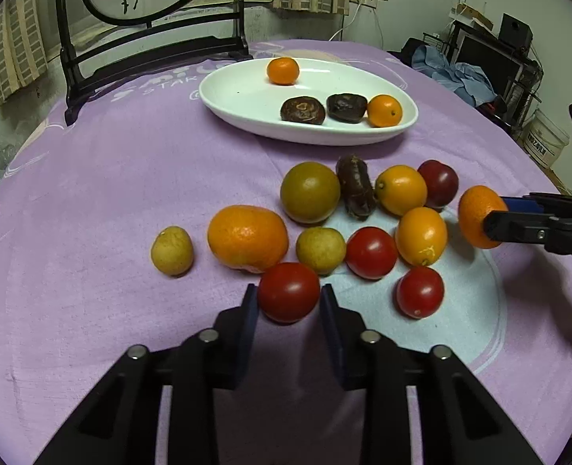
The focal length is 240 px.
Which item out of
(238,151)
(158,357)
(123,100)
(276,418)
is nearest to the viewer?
(158,357)

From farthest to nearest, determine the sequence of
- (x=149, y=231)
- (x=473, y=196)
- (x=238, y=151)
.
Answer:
(x=238, y=151) → (x=149, y=231) → (x=473, y=196)

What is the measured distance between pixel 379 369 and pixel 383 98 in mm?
242

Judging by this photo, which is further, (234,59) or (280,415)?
(234,59)

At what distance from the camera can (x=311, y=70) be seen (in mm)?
323

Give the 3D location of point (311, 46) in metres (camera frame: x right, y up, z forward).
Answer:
(0.058, 0.426, 0.439)

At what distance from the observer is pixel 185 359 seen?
6.5cm

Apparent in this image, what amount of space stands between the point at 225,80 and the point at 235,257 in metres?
0.265

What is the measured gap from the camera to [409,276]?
11.9 centimetres

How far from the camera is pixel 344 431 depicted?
8.6 centimetres

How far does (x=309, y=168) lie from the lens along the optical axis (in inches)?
5.69

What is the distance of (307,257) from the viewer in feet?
0.416

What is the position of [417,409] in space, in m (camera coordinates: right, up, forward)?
(0.069, -0.095, 0.090)

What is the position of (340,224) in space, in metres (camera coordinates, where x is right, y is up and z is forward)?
(0.037, 0.006, 0.163)

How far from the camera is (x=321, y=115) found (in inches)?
8.05

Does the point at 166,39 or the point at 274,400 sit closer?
the point at 274,400

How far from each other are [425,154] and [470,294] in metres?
0.162

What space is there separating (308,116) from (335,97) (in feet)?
0.186

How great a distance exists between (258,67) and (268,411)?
391 mm

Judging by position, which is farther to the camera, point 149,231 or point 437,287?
point 149,231

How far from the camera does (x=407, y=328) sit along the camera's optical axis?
120 millimetres

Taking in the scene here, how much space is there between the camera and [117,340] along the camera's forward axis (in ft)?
0.336

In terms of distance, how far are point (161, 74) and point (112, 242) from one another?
14.60 inches
